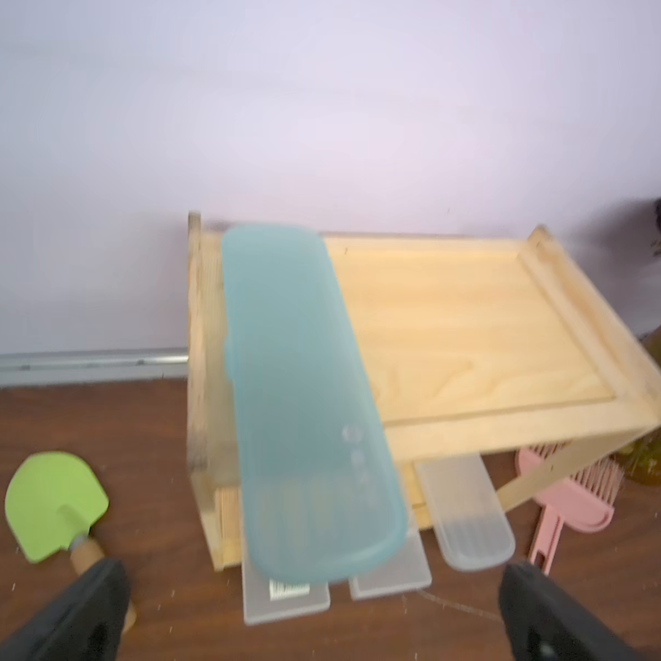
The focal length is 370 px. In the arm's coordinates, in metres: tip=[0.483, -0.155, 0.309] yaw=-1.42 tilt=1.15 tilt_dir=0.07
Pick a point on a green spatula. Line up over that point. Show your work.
Green spatula: pixel (56, 499)
Where the gripper would land: (256, 639)
Offset right in the image ≈ -0.198 m
Offset up in the image ≈ 0.098 m
Image right, in the arm's axes = (cos(yaw), sin(yaw)) = (cos(-1.42), sin(-1.42)) = (0.150, -0.989)
Image up, in the arm's axes = (-sin(yaw), cos(yaw)) = (0.989, 0.150)
Move = offset right × image right + offset up × image up = -0.198 × (0.150, -0.989) + 0.098 × (0.989, 0.150) = (0.067, 0.211) m
Target = tip + move = (0.483, -0.155) + (0.067, 0.211) = (0.550, 0.056) m
Length of the move = √(0.067² + 0.211²) = 0.221 m
Already lined up (within 0.02 m)? 0.221 ≥ 0.02, so no
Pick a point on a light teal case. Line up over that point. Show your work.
Light teal case: pixel (324, 515)
Where the gripper would land: (256, 639)
Offset right in the image ≈ 0.013 m
Offset up in the image ≈ 0.027 m
Image right, in the arm's axes = (cos(yaw), sin(yaw)) = (cos(-1.42), sin(-1.42)) = (0.150, -0.989)
Image up, in the arm's axes = (-sin(yaw), cos(yaw)) = (0.989, 0.150)
Move = offset right × image right + offset up × image up = 0.013 × (0.150, -0.989) + 0.027 × (0.989, 0.150) = (0.029, -0.009) m
Target = tip + move = (0.483, -0.155) + (0.029, -0.009) = (0.512, -0.164) m
Length of the move = √(0.029² + (-0.009)²) = 0.030 m
Already lined up (within 0.02 m)? 0.030 ≥ 0.02, so no
